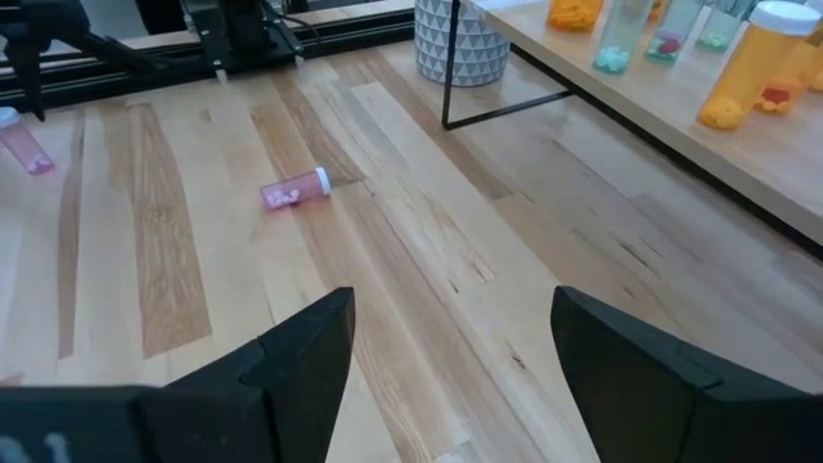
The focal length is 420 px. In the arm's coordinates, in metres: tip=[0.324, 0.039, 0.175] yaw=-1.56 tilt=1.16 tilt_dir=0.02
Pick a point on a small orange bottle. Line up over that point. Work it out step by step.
Small orange bottle: pixel (781, 19)
Spot straight below the gripper: below the picture
Offset right in the picture: about 0.163 m
Offset up in the picture: about 0.146 m
Picture right, in the arm's axes = (cos(yaw), sin(yaw)) = (cos(-1.56), sin(-1.56)) = (0.011, -1.000)
Picture up, in the arm's axes = (-sin(yaw), cos(yaw)) = (1.000, 0.011)
Move = offset right * picture right + offset up * picture up = 0.163 * (0.011, -1.000) + 0.146 * (1.000, 0.011) = (0.148, -0.161) m
New position = tip + move = (0.324, 0.039) + (0.148, -0.161) = (0.472, -0.122) m
Length of the move = sqrt(0.148^2 + (-0.161)^2) = 0.219 m
Already lined up (within 0.02 m)? 0.219 >= 0.02, so no
